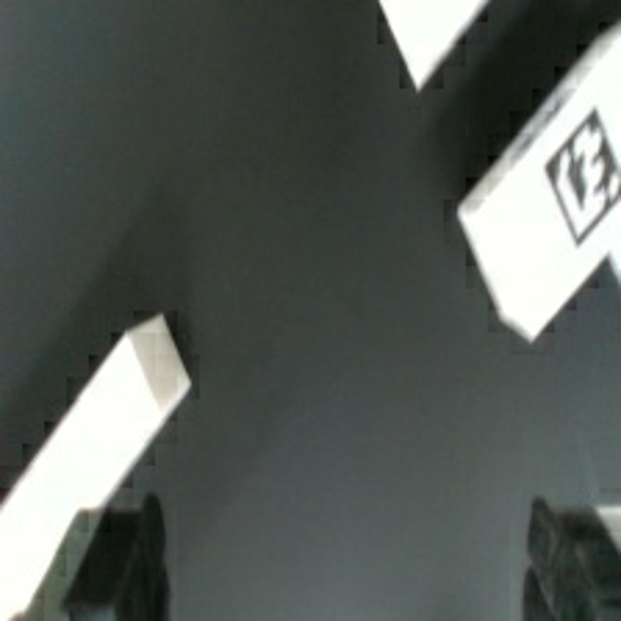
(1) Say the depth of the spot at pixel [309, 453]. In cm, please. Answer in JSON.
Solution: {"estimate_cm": 18.7}
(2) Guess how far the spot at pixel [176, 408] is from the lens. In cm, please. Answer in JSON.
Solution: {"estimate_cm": 19.1}
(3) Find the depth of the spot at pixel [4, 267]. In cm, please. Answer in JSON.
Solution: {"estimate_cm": 19.4}
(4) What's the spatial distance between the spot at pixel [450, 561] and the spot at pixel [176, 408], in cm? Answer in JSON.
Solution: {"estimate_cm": 12.3}
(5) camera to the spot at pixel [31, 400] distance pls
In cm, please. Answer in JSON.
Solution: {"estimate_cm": 19.7}
